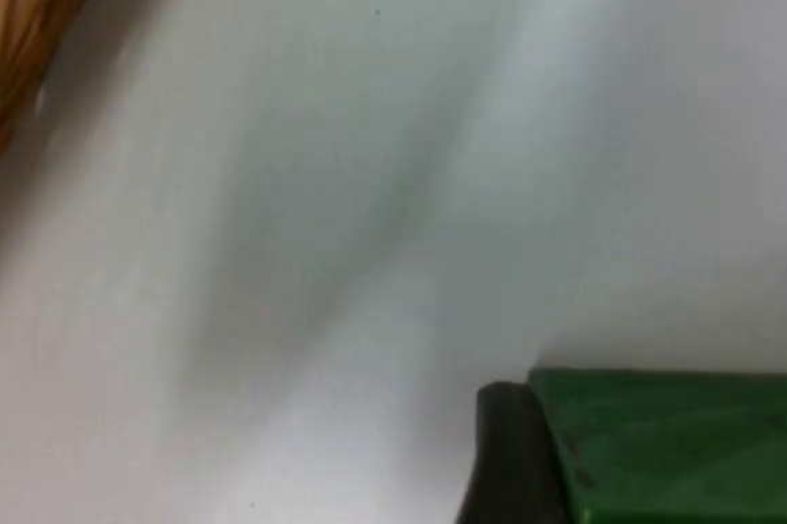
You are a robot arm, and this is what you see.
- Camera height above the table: 126 mm
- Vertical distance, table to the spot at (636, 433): 22 mm
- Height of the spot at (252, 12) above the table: 0 mm
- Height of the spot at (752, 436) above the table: 22 mm
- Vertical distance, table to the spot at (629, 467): 31 mm
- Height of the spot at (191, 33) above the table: 0 mm
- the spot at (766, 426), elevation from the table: 18 mm
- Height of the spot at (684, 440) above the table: 23 mm
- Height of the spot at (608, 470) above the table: 32 mm
